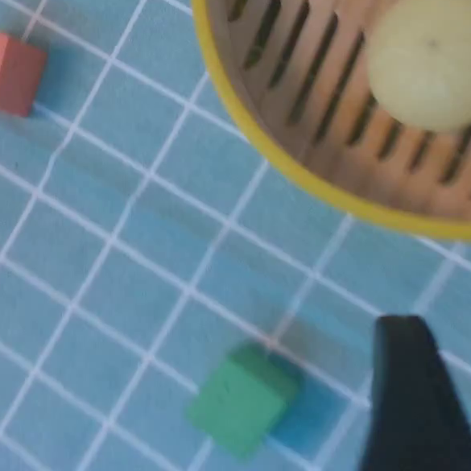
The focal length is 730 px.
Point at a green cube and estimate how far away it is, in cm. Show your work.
Position in the image: (247, 393)
Edge pixels: (212, 438), (273, 364)
Apparent size = sqrt((273 - 212)^2 + (438 - 364)^2) = 96 px
Actual size ≈ 4.2 cm
Depth = focal length * actual size / apparent size = 730 * 4.2 / 96 = 31.9 cm
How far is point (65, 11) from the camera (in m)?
0.386
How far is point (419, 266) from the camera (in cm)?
33.3
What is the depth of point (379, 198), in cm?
30.8
